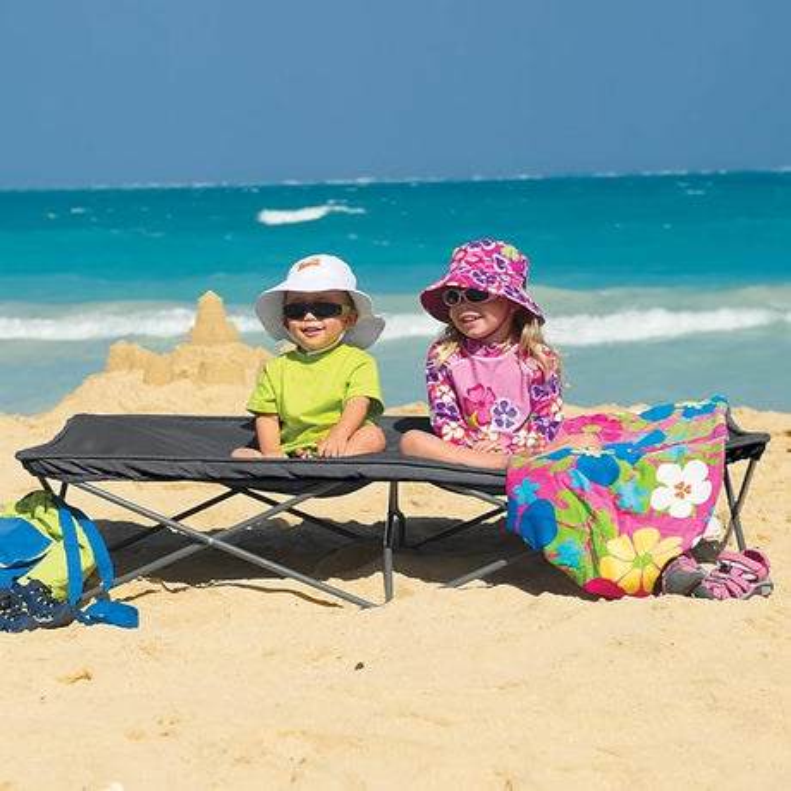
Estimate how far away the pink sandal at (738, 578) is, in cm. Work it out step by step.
Endpoints: (693, 592), (773, 588)
Physical span ≈ 24.8 cm
Span in the image = √((773 - 693)² + (592 - 588)²) = 80 px
Focal length ≈ 1410 px
Distance = focal length · physical span / span in the image = 1410 · 24.8 / 80 = 437.1 cm
